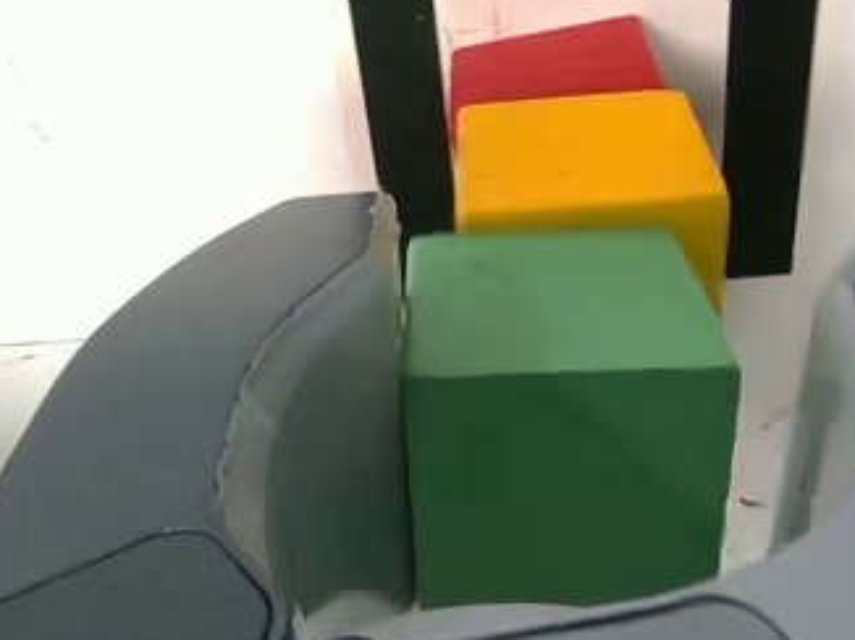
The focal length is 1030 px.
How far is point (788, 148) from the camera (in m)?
0.23
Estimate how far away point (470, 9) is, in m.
0.22
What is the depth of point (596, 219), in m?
0.16
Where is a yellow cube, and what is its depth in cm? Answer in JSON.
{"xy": [588, 166], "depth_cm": 16.5}
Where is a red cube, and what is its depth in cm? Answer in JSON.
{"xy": [552, 66], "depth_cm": 20.7}
